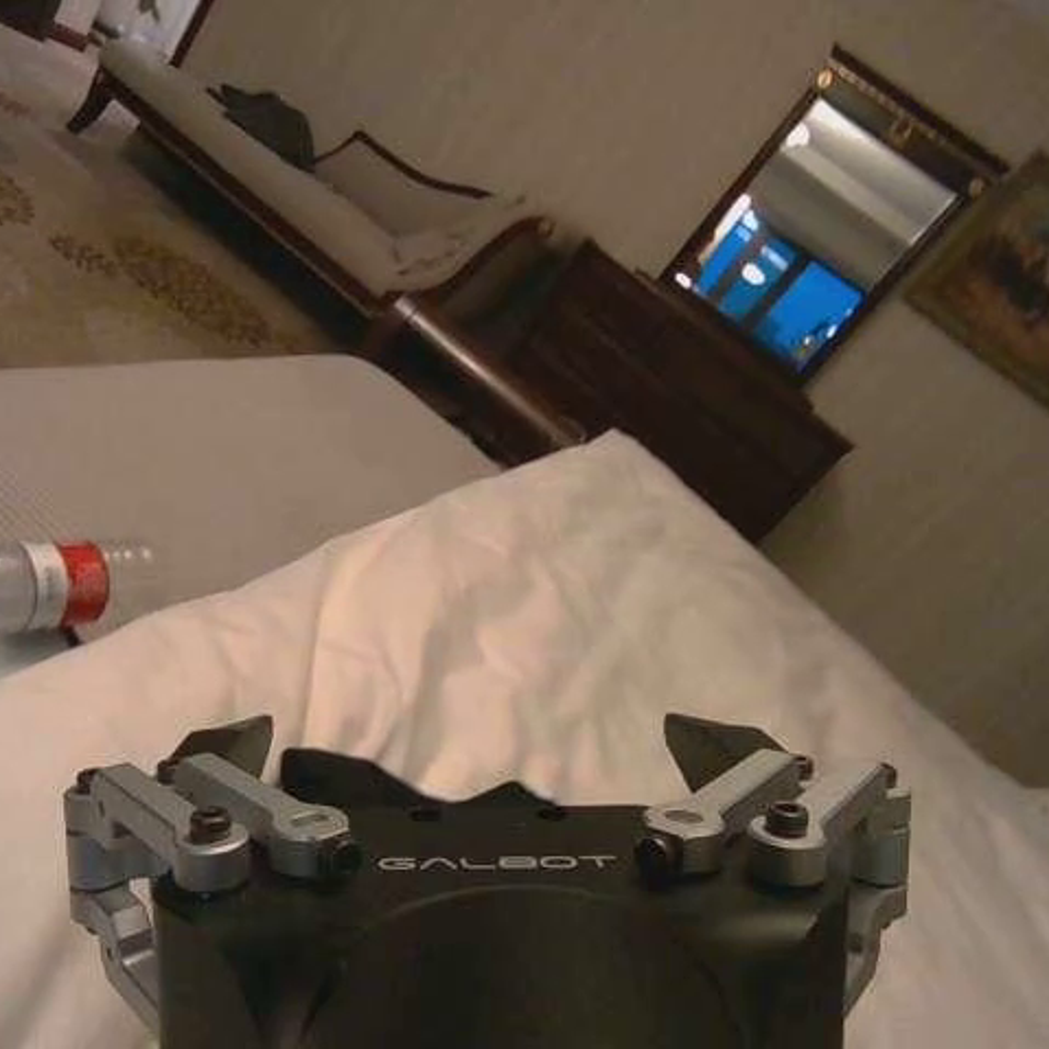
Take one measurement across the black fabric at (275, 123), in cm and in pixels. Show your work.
Real size ≈ 45.7 cm
Edge pixels: (223, 85), (315, 152)
Apparent size = sqrt((315 - 223)^2 + (152 - 85)^2) = 114 px
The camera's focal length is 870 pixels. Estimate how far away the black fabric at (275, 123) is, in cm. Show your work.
Depth = focal length * real size / apparent size = 870 * 45.7 / 114 = 348.8 cm
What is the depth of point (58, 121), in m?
3.260
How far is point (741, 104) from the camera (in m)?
3.149
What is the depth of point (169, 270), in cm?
275.1
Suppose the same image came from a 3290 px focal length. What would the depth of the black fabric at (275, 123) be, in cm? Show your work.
Depth = focal length * real size / apparent size = 3290 * 45.7 / 114 = 1318.9 cm
